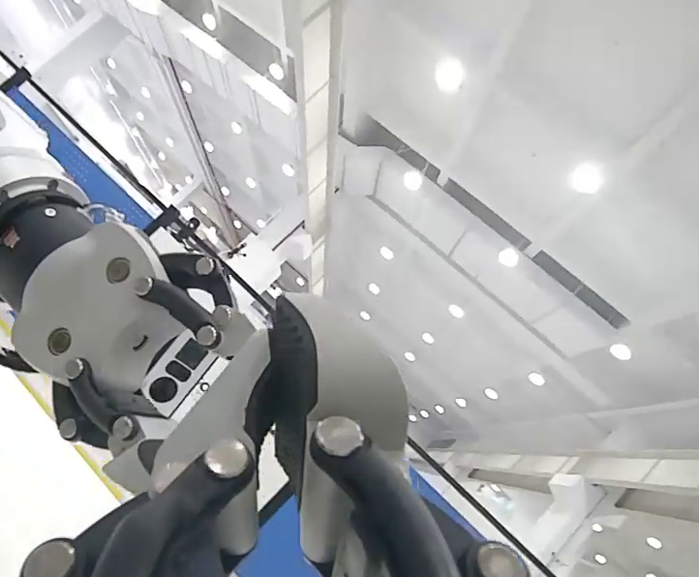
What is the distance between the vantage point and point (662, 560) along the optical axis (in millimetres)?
5418

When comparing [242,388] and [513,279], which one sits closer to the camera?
[242,388]

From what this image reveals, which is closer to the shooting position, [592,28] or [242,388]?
[242,388]

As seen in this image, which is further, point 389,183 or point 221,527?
point 389,183

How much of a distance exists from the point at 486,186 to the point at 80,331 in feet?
16.710

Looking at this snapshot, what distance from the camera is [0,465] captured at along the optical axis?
0.432 meters

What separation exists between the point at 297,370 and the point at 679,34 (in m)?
3.874

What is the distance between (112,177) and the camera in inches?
72.48

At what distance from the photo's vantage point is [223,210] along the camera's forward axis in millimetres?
6762

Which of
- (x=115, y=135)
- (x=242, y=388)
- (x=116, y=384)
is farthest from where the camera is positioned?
(x=115, y=135)

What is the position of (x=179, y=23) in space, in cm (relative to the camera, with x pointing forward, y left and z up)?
(498.7, 184.9, 285.2)

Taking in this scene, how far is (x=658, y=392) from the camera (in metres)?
5.315

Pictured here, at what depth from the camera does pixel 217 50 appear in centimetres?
510.1

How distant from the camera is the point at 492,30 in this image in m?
3.692

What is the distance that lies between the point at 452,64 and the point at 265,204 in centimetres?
353.2

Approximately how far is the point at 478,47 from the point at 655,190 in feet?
5.737

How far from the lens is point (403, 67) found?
14.699ft

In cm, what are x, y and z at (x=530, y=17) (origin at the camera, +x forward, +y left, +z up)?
(351.3, -127.7, 191.6)

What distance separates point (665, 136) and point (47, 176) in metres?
4.173

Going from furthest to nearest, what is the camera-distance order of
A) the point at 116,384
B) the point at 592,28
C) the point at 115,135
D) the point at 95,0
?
the point at 115,135 > the point at 95,0 > the point at 592,28 > the point at 116,384

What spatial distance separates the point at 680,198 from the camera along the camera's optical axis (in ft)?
12.396

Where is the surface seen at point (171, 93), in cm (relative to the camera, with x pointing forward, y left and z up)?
(602.2, 233.5, 252.2)

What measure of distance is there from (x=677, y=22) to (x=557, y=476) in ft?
17.084
